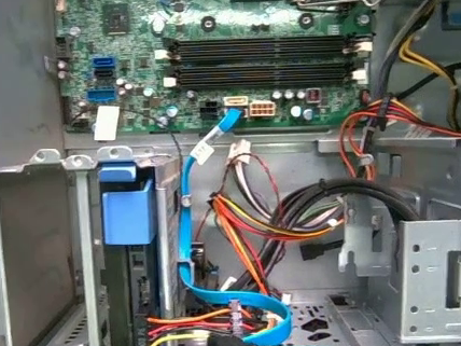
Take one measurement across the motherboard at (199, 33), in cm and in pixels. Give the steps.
True span ≈ 24.3 cm
Opposite edges: (57, 33), (371, 33)
Span in the image = 371 - 57 = 314 px
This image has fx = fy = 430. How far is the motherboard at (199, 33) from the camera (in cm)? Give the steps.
Depth = focal length × true span / span in the image = 430 × 24.3 / 314 = 33.3 cm
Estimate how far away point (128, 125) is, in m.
0.34
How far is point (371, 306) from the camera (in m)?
0.35
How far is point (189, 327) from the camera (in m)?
0.21
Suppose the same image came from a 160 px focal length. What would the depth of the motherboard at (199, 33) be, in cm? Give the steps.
Depth = focal length × true span / span in the image = 160 × 24.3 / 314 = 12.4 cm
